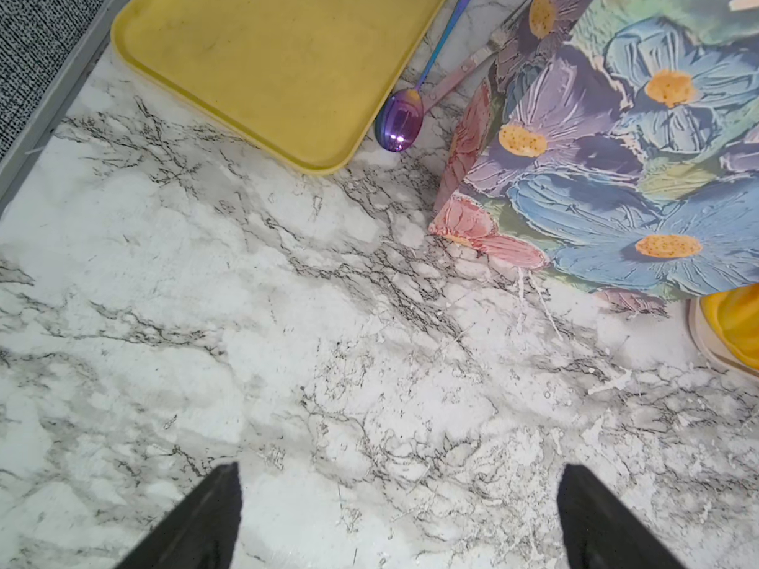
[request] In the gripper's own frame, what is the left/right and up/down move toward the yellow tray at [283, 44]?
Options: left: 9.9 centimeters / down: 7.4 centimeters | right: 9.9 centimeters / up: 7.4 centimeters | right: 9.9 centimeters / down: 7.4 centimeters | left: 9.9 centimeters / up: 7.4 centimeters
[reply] left: 9.9 centimeters / up: 7.4 centimeters
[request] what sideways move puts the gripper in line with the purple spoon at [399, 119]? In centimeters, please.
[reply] right: 0.6 centimeters
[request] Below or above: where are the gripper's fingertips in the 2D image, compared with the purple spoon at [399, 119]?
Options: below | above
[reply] below
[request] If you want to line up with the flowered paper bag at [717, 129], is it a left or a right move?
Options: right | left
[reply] right
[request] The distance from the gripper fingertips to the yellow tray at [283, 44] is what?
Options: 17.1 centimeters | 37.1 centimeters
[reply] 37.1 centimeters
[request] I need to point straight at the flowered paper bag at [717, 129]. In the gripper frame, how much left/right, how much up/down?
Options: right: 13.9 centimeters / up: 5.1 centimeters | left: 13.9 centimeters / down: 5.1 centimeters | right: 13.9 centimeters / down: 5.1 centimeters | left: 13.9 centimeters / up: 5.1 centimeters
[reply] right: 13.9 centimeters / up: 5.1 centimeters
